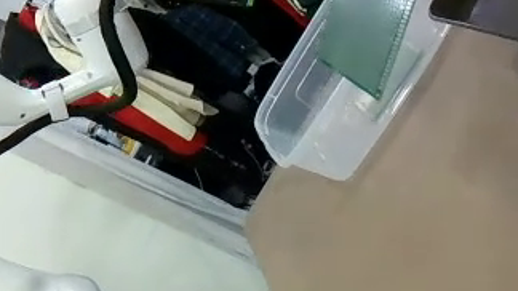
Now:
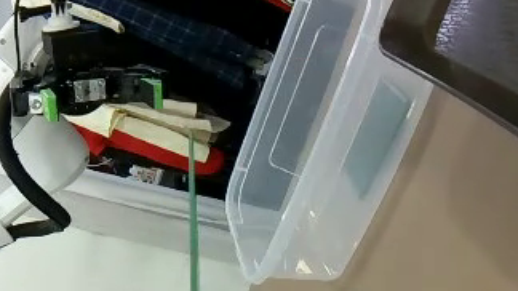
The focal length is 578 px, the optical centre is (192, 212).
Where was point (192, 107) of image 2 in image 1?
[189, 88]
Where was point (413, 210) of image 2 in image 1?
[417, 124]
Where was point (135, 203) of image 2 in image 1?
[112, 169]
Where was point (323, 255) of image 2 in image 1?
[340, 156]
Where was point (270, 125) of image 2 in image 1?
[303, 64]
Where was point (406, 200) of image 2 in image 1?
[411, 119]
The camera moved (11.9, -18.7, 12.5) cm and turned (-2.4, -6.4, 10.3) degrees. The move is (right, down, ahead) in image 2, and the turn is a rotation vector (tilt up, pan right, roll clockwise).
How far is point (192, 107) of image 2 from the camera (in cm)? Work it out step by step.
In image 1: (189, 88)
Lens distortion: small
With the camera's turn undone = (189, 88) rotated by (2.4, 6.4, -10.3) degrees = (229, 59)
Shift in y = 59 - 107 = -48 px
Pixels from centre = 59 - 212 = -153 px
Depth = (focal length · move down - pixels from centre · move ahead) / shift = (578 · (-18.7) - (-153) · 12.5) / (-48) = (-10808.6 - (-1912.5)) / (-48) = -8896.1 / (-48) = 185.3 cm
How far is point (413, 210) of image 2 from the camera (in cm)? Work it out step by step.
In image 1: (417, 124)
Lens distortion: too large to triangulate
Depth by eye ≈ 50.6 cm
